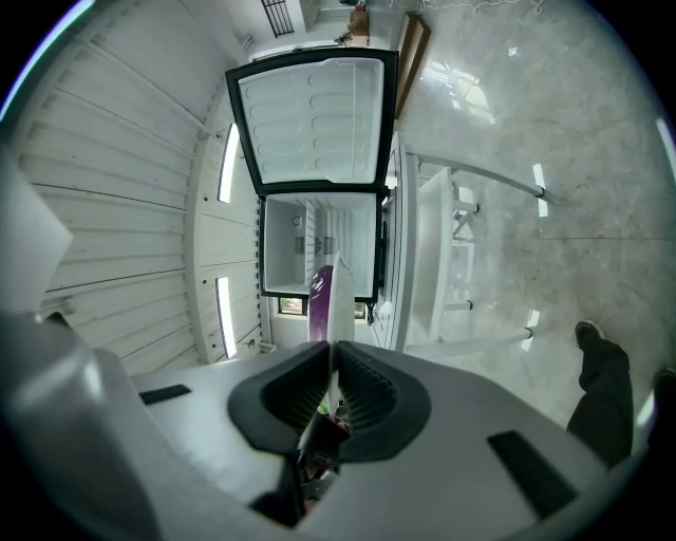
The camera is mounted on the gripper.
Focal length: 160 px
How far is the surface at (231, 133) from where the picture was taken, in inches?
It's roughly 64.9 in from the lens.
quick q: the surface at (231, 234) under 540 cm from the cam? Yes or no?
Yes
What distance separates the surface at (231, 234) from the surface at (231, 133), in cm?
Straight line: 164.4 cm.
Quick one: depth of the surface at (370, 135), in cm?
Somewhere near 37.3 cm.
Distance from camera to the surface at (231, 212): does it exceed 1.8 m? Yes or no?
Yes
